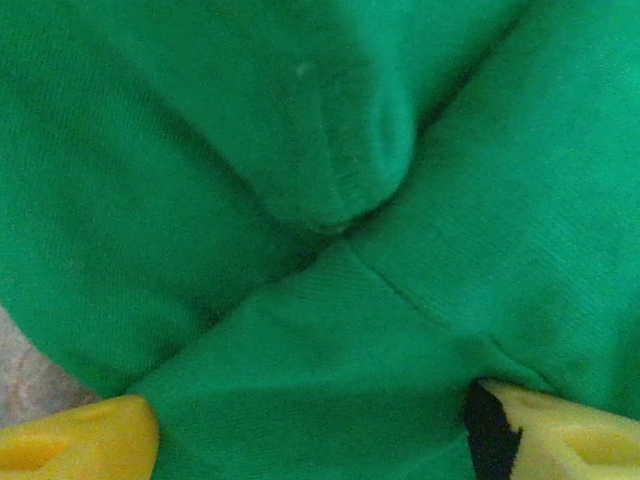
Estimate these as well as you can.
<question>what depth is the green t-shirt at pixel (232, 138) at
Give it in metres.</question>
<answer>approximately 0.074 metres</answer>
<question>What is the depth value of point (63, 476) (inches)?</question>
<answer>approximately 2.3 inches</answer>
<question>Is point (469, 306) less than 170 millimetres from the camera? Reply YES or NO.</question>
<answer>YES</answer>
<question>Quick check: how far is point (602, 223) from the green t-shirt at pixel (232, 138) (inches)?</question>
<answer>approximately 2.5 inches</answer>
